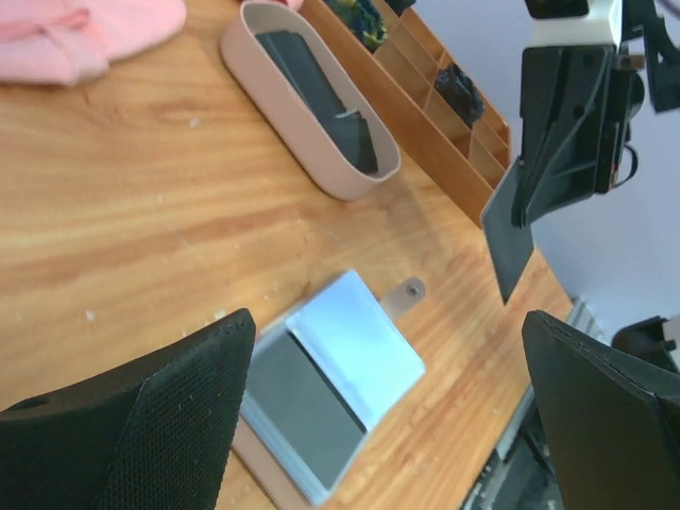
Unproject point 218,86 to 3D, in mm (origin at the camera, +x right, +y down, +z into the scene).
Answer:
(-98, -138, 389)

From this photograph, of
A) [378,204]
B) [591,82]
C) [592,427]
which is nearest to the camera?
[592,427]

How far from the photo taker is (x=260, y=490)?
0.837ft

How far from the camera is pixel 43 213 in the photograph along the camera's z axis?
0.252 meters

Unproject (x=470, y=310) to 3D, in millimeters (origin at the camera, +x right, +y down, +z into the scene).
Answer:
(143, 61, 490)

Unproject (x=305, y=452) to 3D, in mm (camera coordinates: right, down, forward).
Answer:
(-19, 114, 267)

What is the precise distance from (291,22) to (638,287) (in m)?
0.654

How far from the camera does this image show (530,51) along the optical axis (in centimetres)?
30.5

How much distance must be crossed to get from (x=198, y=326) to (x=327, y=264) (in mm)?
127

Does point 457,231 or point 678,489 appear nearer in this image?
point 678,489

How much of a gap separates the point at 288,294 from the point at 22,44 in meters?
0.209

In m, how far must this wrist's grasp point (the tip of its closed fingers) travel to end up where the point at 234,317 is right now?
0.048

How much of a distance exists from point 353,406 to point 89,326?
0.532ft

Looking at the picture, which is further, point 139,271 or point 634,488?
point 139,271

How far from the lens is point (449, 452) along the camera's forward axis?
36.5cm

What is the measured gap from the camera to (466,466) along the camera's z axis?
1.212 feet

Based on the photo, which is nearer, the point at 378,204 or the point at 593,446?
the point at 593,446

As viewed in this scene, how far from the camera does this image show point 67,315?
0.237 metres

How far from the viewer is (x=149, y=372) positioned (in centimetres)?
9.5

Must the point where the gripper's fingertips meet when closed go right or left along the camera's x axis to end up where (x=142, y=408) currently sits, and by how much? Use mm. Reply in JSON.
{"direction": "left", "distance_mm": 51}

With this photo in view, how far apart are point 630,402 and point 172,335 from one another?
239 millimetres

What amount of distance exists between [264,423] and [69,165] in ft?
0.595

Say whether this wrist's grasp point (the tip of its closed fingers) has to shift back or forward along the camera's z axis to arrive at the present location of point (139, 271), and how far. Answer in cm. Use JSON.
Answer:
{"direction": "forward", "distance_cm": 12.2}

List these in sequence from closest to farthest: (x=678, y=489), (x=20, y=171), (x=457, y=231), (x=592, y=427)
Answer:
1. (x=678, y=489)
2. (x=592, y=427)
3. (x=20, y=171)
4. (x=457, y=231)

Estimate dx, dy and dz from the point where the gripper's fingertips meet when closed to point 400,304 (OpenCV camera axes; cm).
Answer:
(3.5, 2.2, 23.8)

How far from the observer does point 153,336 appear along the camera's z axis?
0.849ft

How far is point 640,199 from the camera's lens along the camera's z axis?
66.5 cm
